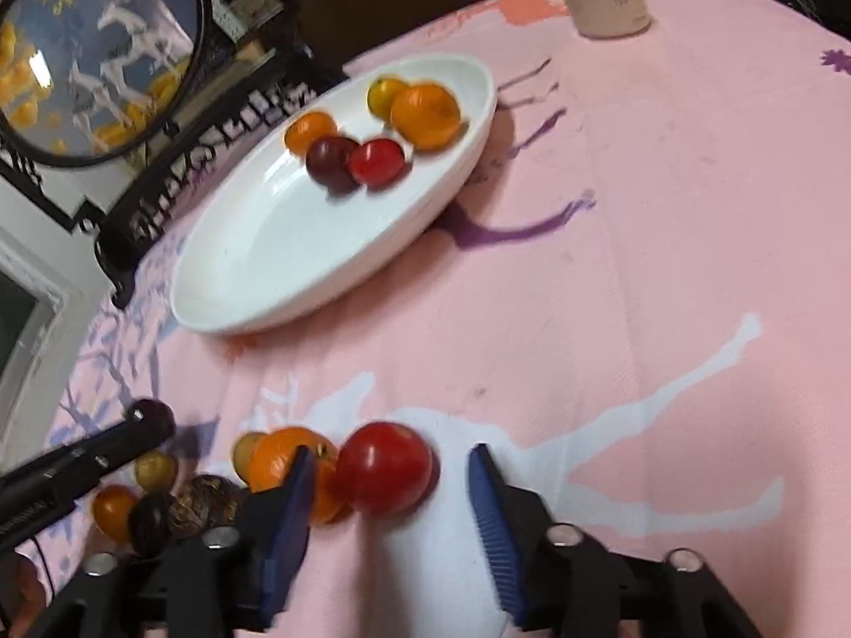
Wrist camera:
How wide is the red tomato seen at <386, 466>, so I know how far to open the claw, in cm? 3.0 centimetres.
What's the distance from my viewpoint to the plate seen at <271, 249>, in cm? 28.0 centimetres.
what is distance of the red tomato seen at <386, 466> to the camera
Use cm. 12.3 centimetres.
